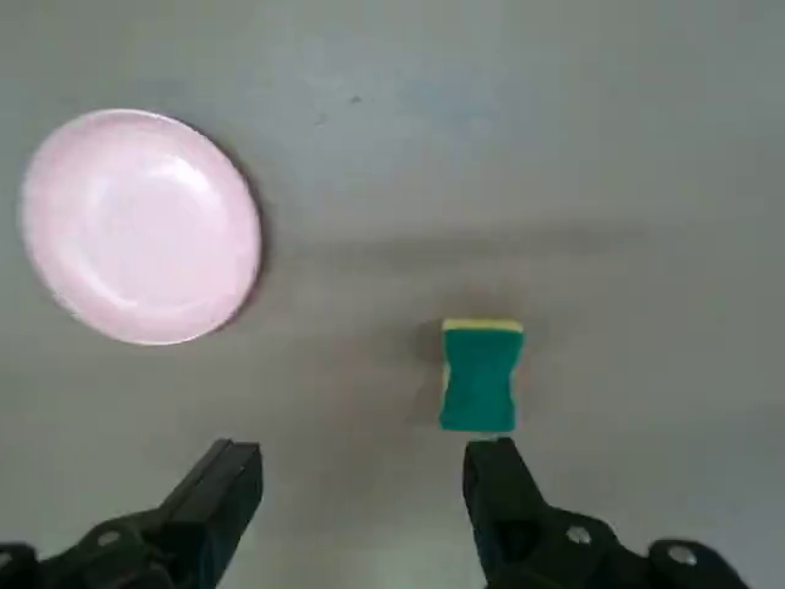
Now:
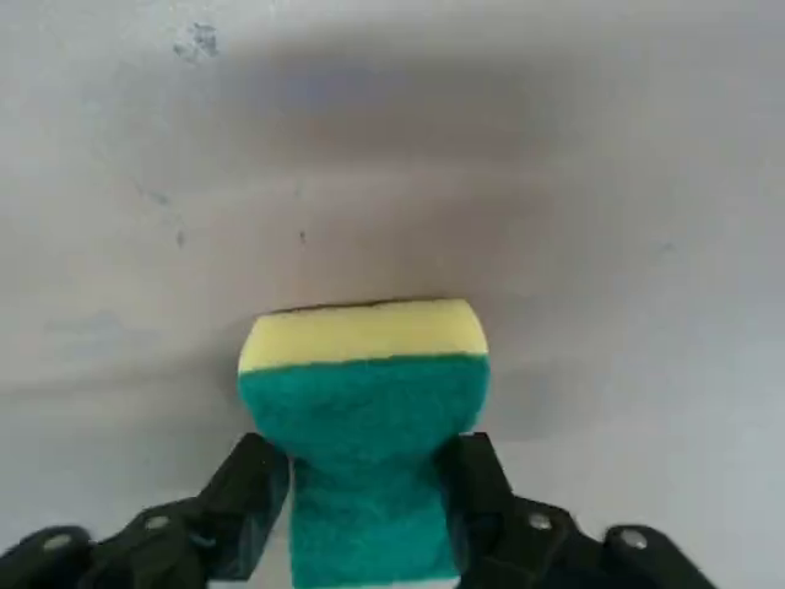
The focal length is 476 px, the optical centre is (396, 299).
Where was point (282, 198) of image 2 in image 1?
[464, 279]
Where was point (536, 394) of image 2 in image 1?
[540, 362]
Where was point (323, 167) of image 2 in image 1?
[478, 271]
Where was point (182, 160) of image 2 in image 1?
[437, 264]
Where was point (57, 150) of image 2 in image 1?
[403, 258]
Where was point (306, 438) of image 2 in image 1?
[463, 355]
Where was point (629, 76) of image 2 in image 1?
[571, 255]
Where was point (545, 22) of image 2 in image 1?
[546, 240]
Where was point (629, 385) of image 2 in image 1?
[576, 363]
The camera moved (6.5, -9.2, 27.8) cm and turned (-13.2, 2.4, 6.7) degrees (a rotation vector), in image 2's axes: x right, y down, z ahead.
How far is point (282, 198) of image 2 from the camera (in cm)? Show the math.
Match in image 1: (464, 279)
Lens distortion: small
Corrected for the turn = (464, 279) rotated by (13.2, -2.4, -6.7) degrees = (437, 160)
Shift in x = 437 − 282 = 155 px
Pixels from centre = 437 − 396 = 41 px
Depth = (focal length × move right − pixels from centre × move ahead) ÷ shift = (476 × 6.5 − 41 × 27.8) ÷ 155 = (3094 − 1139.8) ÷ 155 = 1954.2 ÷ 155 = 12.6 cm
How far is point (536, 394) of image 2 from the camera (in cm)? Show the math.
Match in image 1: (540, 362)
Lens distortion: small
Corrected for the turn = (540, 362) rotated by (13.2, -2.4, -6.7) degrees = (518, 236)
Shift in y = 236 − 394 = -158 px
Pixels from centre = 236 − 299 = -63 px
Depth = (focal length × move down − pixels from centre × move ahead) ÷ shift = (476 × (-9.2) − (-63) × 27.8) ÷ (-158) = (-4379.2 − (-1751.4)) ÷ (-158) = -2627.8 ÷ (-158) = 16.6 cm
